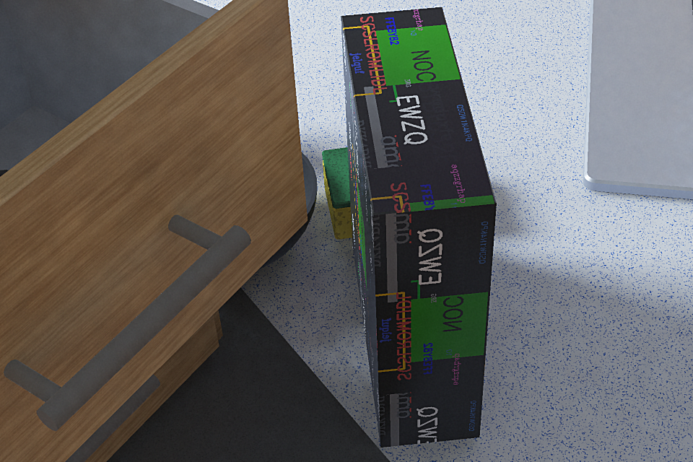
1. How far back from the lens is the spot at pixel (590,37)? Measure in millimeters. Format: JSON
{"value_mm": 994}
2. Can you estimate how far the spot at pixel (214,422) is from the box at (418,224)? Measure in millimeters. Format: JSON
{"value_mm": 231}
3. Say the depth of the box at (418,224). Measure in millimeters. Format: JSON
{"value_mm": 577}
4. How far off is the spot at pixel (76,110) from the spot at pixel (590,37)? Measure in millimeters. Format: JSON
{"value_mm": 508}
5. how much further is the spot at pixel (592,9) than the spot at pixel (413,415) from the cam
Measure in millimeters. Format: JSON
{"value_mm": 331}
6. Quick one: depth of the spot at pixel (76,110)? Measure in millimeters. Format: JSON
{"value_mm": 659}
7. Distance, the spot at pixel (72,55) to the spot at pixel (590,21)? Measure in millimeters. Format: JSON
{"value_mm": 540}
